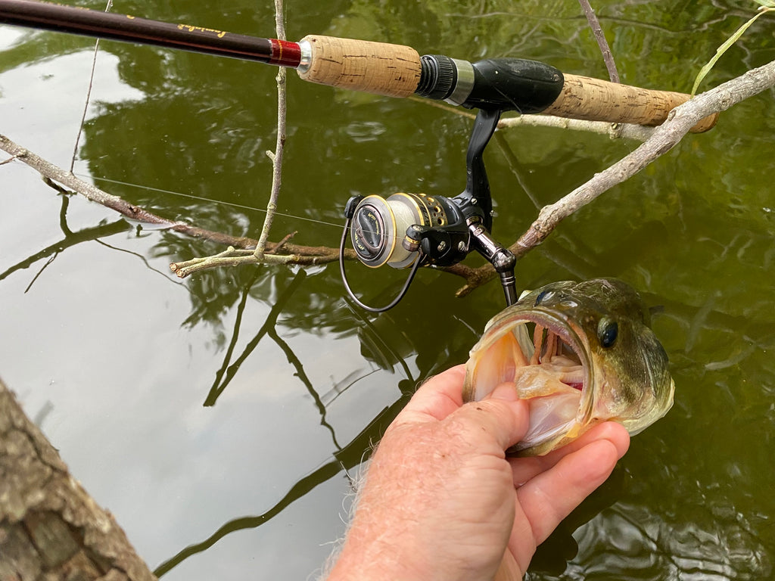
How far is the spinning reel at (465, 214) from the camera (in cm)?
41.1
